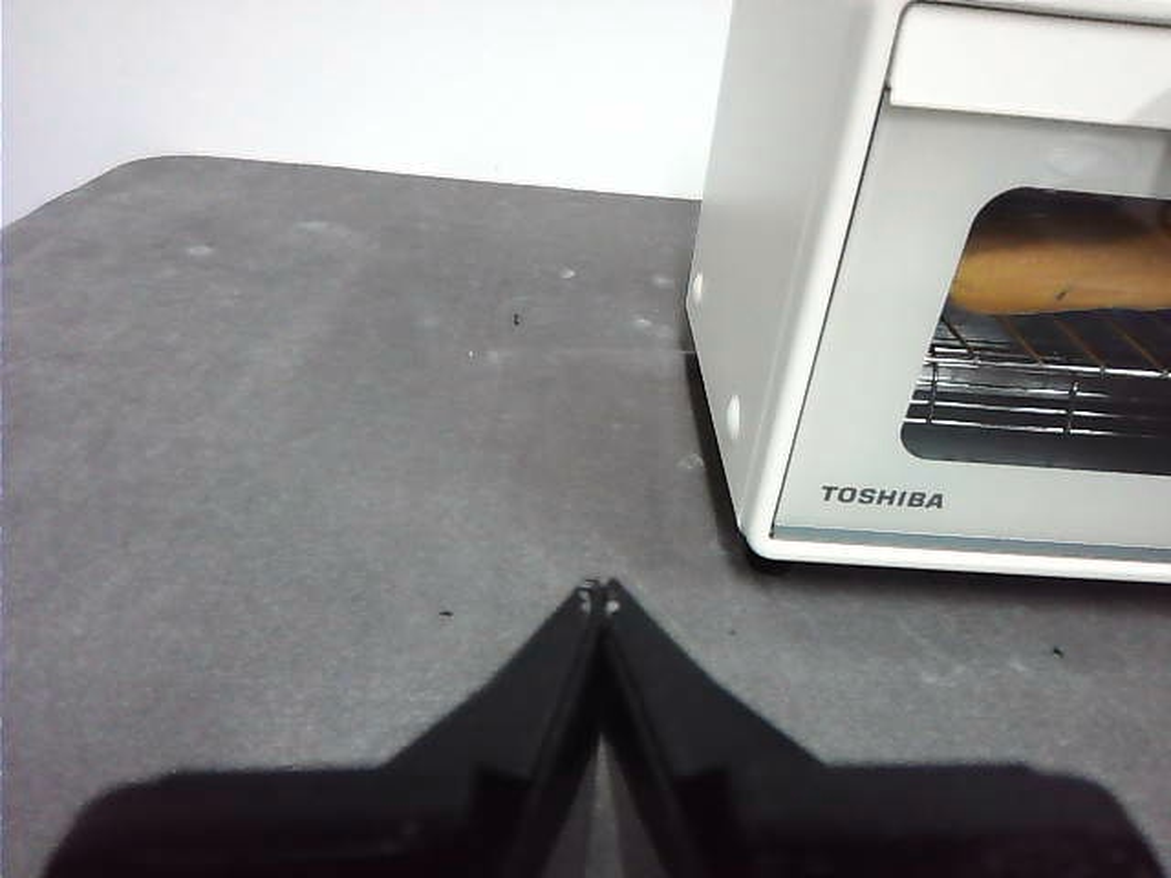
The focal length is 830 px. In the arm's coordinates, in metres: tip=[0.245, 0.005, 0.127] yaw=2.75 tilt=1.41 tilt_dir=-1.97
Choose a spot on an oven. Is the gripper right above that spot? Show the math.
Oven: at (928, 300)
Going straight down, the gripper lands: below the image
Gap right in the image ≈ 0.087 m
Gap up in the image ≈ 0.124 m
Image right, in the arm's axes = (cos(yaw), sin(yaw)) = (cos(2.75), sin(2.75)) = (-0.924, 0.382)
Image up, in the arm's axes = (-sin(yaw), cos(yaw)) = (-0.382, -0.924)
Move = gap right × image right + gap up × image up = 0.087 × (-0.924, 0.382) + 0.124 × (-0.382, -0.924) = (-0.128, -0.081) m
Target = tip + move = (0.245, 0.005) + (-0.128, -0.081) = (0.117, -0.076) m
Distance to move = √((-0.128)² + (-0.081)²) = 0.151 m
Lined up (within 0.02 m)? 0.151 ≥ 0.02, so no
